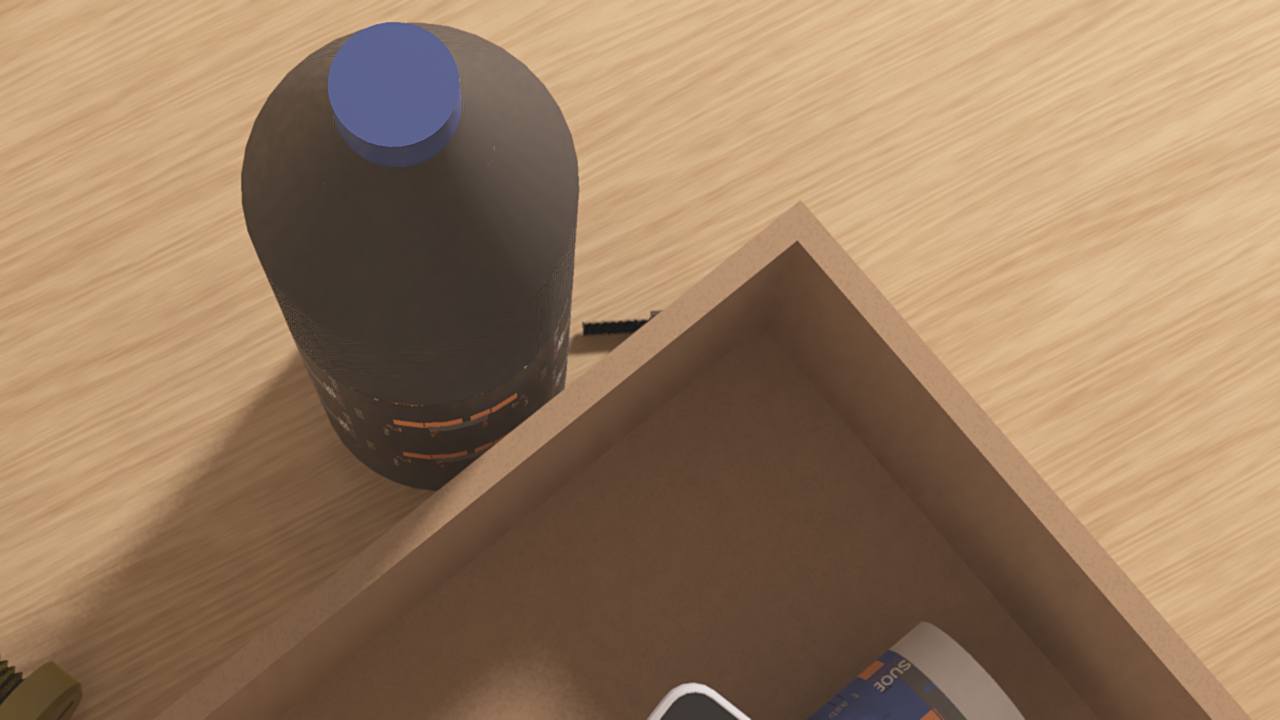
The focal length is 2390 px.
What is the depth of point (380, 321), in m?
0.606
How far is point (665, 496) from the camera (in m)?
0.840
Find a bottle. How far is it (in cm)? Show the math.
Position in the image: (418, 240)
Edge pixels: (281, 310), (578, 181)
Apparent size = √((578 − 281)² + (310 − 181)²) = 324 px
Physical size ≈ 8.6 cm
Depth = focal length × physical size ÷ apparent size = 2390 × 8.6 ÷ 324 = 63.4 cm
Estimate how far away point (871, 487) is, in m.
0.844
